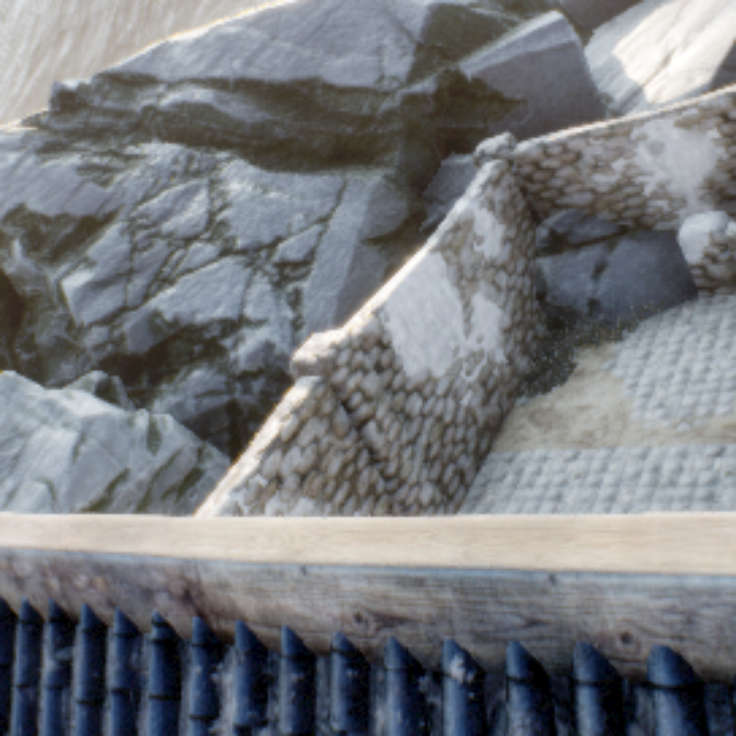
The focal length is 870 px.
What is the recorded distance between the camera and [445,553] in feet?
7.08

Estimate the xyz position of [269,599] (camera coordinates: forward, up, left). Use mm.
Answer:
(2581, -592, 261)

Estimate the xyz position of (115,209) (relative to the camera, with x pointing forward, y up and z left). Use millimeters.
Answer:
(17366, 3264, 5061)

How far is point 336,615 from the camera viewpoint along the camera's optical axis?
2.44 metres

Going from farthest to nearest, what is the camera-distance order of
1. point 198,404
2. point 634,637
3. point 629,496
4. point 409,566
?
point 198,404
point 629,496
point 409,566
point 634,637

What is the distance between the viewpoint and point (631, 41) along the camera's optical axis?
18.1 metres

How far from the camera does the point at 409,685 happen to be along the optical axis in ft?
7.66

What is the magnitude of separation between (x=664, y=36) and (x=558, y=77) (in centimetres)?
293

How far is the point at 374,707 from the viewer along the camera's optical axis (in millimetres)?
2445

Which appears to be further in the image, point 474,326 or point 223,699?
point 474,326

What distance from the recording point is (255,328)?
14.8m

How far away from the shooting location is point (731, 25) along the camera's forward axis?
50.2 ft

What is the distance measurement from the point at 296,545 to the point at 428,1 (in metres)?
17.5

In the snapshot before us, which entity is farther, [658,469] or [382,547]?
[658,469]

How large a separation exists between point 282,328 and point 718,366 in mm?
6751

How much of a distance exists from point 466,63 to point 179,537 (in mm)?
15330

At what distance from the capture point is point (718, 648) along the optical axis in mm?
1796

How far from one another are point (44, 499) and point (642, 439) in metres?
8.13

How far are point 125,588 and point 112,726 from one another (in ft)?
1.35

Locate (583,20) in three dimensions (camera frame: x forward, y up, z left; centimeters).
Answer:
(2165, 934, -581)

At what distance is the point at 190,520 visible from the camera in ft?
9.46

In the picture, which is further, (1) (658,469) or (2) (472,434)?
(2) (472,434)

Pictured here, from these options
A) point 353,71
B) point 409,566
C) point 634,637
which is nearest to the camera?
point 634,637
